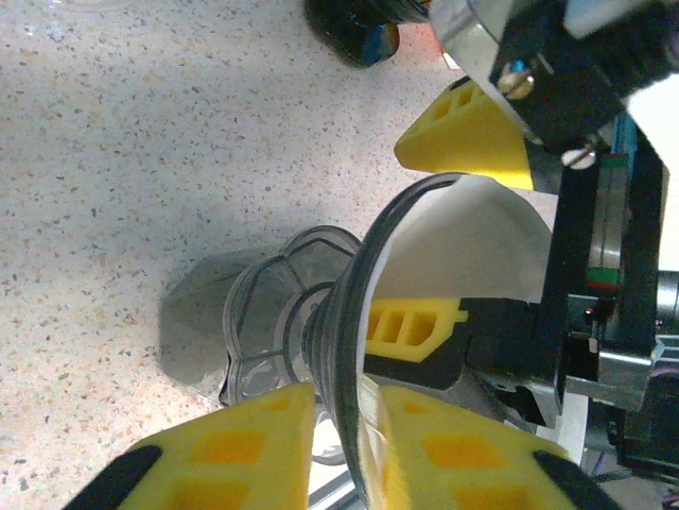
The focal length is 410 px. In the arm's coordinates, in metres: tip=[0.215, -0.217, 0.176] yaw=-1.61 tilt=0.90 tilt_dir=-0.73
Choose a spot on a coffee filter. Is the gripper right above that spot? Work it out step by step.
Coffee filter: at (467, 250)
Spot straight below the gripper: (345, 406)
Gap right in the picture ≈ 0.058 m
Gap up in the picture ≈ 0.043 m
Picture right, in the arm's axes = (cos(yaw), sin(yaw)) = (cos(-1.61), sin(-1.61)) = (-0.039, -0.999)
Picture up, in the arm's axes = (-sin(yaw), cos(yaw)) = (0.999, -0.039)
Move = gap right × picture right + gap up × picture up = 0.058 × (-0.039, -0.999) + 0.043 × (0.999, -0.039) = (0.041, -0.060) m
Goal = tip + move = (0.215, -0.217) + (0.041, -0.060) = (0.256, -0.277) m
Length of the move = √(0.041² + (-0.060)²) = 0.073 m
Lined up (within 0.02 m)? 0.073 ≥ 0.02, so no
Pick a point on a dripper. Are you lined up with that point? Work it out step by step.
Dripper: at (345, 319)
Spot straight below the gripper: (345, 406)
Gap right in the picture ≈ -0.003 m
Gap up in the picture ≈ 0.019 m
Picture right, in the arm's axes = (cos(yaw), sin(yaw)) = (cos(-1.61), sin(-1.61)) = (-0.039, -0.999)
Picture up, in the arm's axes = (-sin(yaw), cos(yaw)) = (0.999, -0.039)
Move = gap right × picture right + gap up × picture up = -0.003 × (-0.039, -0.999) + 0.019 × (0.999, -0.039) = (0.019, 0.002) m
Goal = tip + move = (0.215, -0.217) + (0.019, 0.002) = (0.234, -0.215) m
Length of the move = √(0.019² + 0.002²) = 0.019 m
Lined up (within 0.02 m)? 0.019 < 0.02, so yes
